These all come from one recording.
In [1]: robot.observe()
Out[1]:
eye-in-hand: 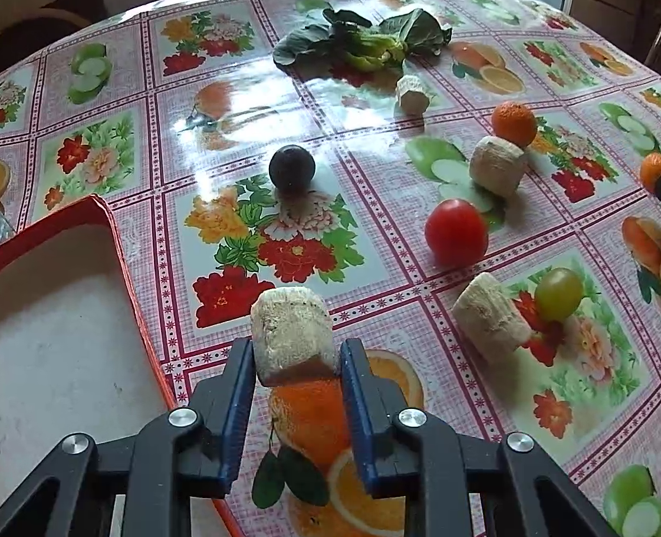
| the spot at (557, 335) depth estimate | 161 millimetres |
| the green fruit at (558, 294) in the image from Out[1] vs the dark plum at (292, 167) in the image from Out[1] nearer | the green fruit |
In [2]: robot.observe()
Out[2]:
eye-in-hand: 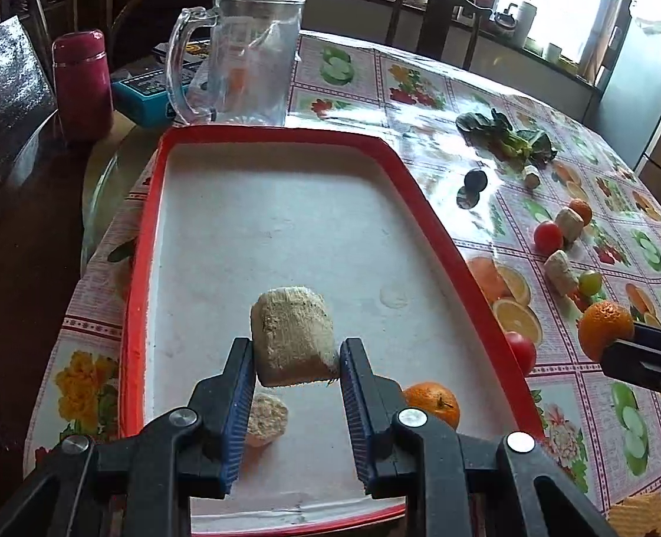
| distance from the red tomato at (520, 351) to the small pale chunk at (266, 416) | 157 millimetres |
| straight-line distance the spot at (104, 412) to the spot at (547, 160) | 614 millimetres |
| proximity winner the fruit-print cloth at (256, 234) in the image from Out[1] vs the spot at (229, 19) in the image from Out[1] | the fruit-print cloth at (256, 234) in the image from Out[1] |
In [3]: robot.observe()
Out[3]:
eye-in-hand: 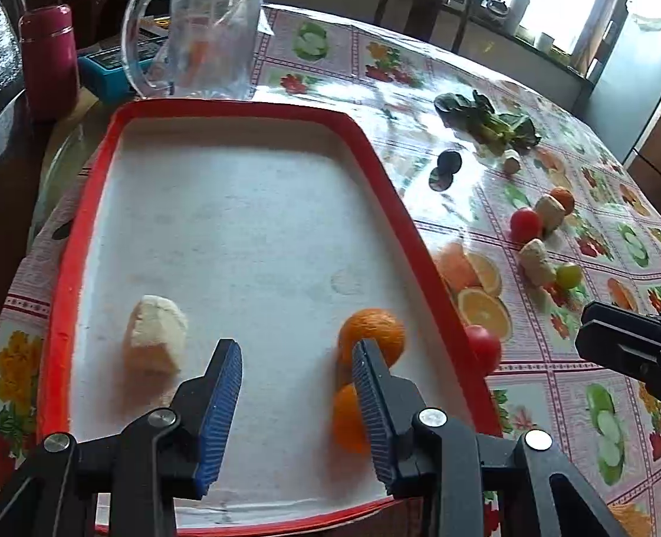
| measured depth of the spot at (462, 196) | 336 millimetres |
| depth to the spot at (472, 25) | 1308 millimetres |
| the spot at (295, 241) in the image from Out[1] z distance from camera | 193 millimetres |
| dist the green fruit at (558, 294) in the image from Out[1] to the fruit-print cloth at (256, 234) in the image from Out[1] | 162 millimetres |
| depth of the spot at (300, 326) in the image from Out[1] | 112 millimetres |
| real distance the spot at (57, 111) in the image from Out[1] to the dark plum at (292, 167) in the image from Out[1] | 255 millimetres |
